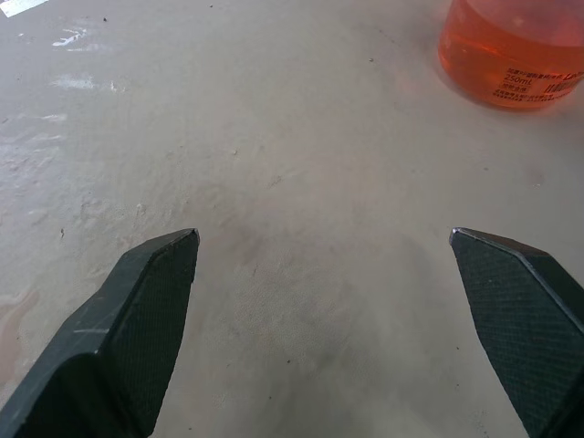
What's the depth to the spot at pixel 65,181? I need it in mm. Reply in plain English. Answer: I'd estimate 135 millimetres.
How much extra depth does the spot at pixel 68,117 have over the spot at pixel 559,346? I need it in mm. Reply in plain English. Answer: 91 millimetres farther.
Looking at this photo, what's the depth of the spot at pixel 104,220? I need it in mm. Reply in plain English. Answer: Around 127 millimetres.
